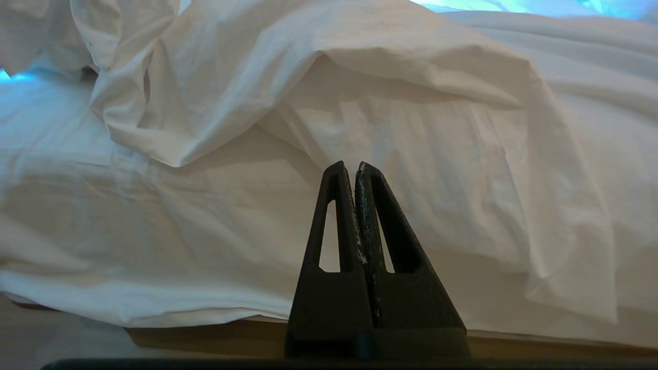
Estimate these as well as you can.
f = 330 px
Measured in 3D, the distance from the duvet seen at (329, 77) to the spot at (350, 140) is 5.5cm.
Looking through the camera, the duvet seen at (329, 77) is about 27.9cm away.
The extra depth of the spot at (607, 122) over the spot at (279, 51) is 4.4cm.
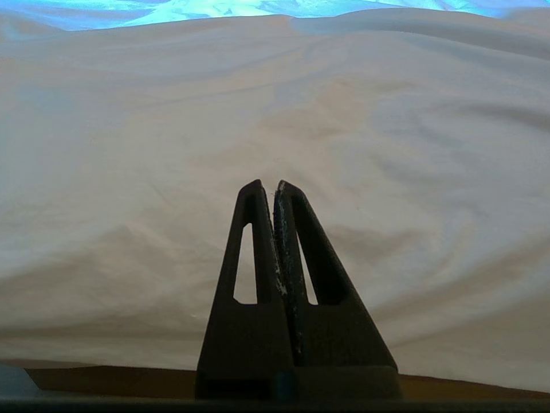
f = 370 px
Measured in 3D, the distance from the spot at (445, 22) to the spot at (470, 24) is 2.6cm.
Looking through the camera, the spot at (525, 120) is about 32.8cm away.
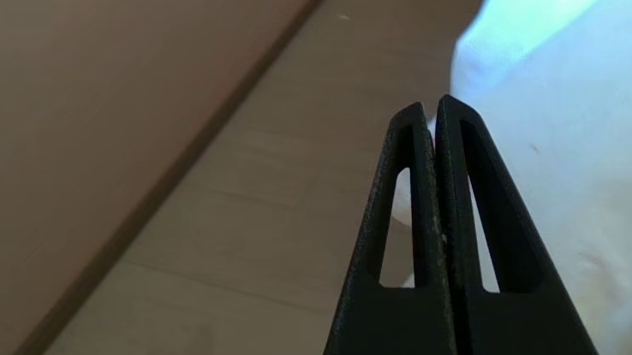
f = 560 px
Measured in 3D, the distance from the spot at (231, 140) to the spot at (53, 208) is 42.0cm.
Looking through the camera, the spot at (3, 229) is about 82.1cm away.
